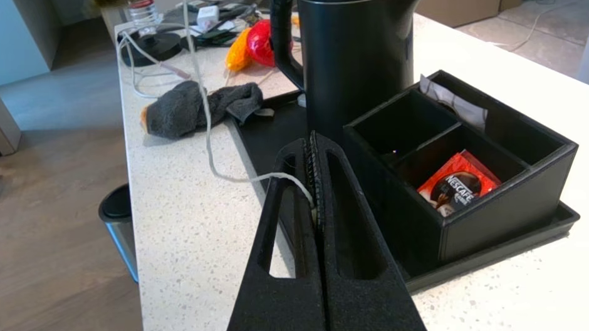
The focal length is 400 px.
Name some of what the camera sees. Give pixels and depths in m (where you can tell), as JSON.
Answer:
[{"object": "kettle", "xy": [353, 40], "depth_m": 0.397}, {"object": "thin string", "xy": [207, 114]}]

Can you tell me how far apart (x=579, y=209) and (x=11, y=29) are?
3508 millimetres

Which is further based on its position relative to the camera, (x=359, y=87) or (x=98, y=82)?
(x=98, y=82)

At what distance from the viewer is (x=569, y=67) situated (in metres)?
1.994

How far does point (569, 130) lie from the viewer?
0.466 m

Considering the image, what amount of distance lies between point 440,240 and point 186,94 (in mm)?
399

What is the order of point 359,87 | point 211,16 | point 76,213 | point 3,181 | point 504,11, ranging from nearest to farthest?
point 359,87 → point 211,16 → point 76,213 → point 3,181 → point 504,11

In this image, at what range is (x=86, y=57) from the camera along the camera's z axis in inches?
130.02

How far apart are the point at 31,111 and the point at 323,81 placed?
2898 mm

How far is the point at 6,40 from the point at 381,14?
3.376 metres

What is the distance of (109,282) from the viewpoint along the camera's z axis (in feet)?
4.720

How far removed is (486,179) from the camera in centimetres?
34.6

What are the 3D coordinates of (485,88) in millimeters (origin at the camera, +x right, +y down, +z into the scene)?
(260, -105, 561)

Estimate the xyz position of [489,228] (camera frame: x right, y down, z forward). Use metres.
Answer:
(0.155, 0.051, 0.328)

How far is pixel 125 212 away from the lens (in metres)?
1.262

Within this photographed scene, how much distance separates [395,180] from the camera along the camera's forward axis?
34.9 cm

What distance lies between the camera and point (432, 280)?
0.331 metres

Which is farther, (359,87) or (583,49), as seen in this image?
(583,49)
